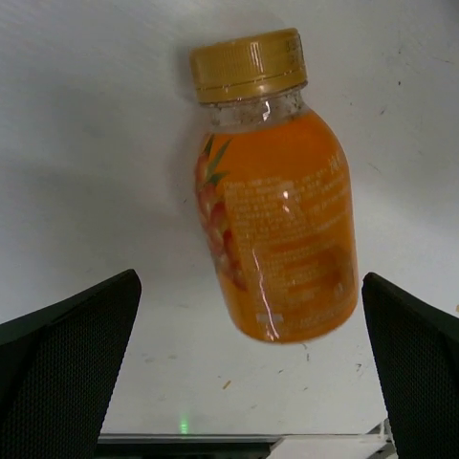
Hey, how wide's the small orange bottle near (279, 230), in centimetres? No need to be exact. 6 centimetres.
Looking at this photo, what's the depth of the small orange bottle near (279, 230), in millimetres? 130 millimetres.
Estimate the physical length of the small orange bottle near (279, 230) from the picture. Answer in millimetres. 114 millimetres.
